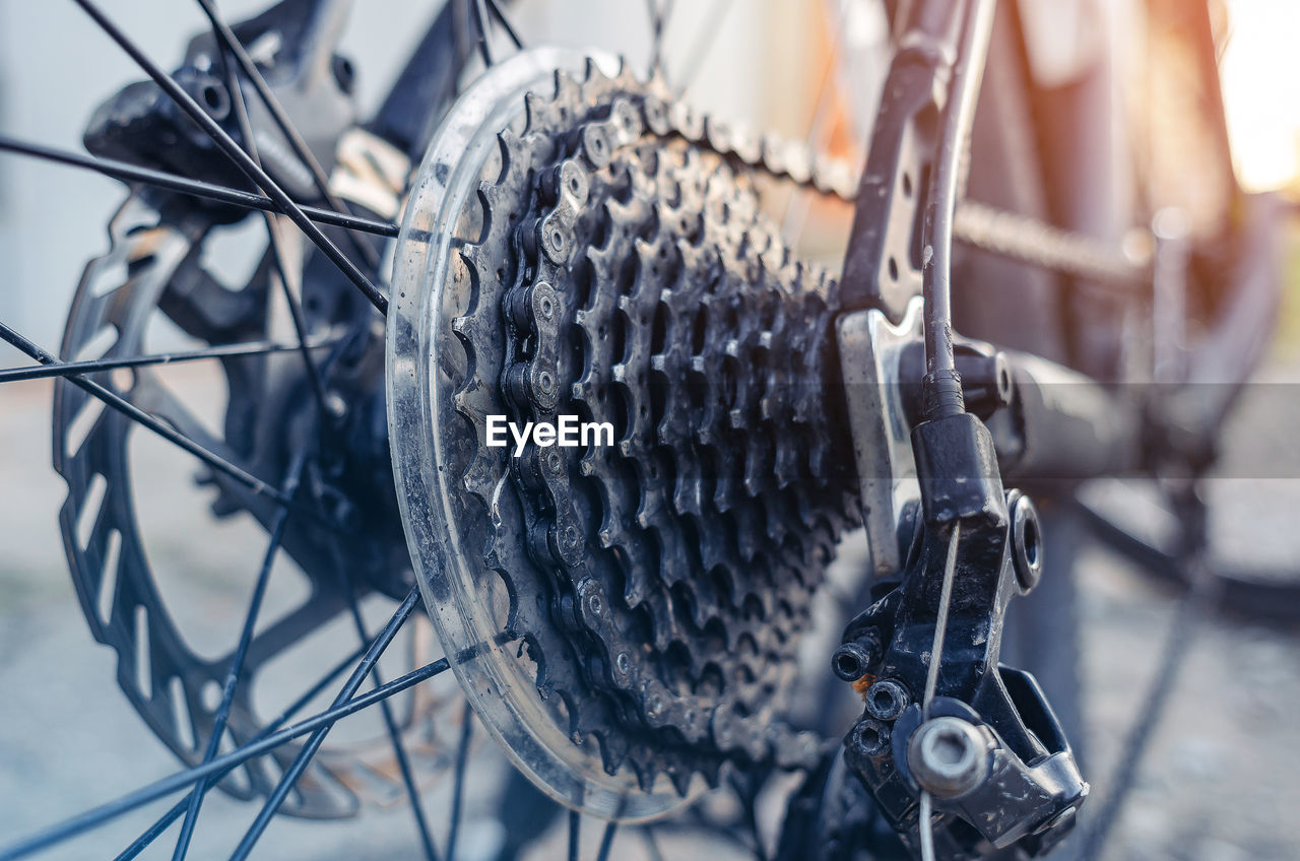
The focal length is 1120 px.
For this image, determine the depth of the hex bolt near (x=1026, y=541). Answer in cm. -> I'd estimate 17.6 centimeters.
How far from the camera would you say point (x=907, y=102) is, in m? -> 0.218 meters.
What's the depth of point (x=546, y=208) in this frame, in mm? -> About 177 millimeters from the camera.
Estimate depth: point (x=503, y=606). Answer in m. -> 0.174 meters or so.
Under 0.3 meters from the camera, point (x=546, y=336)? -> Yes
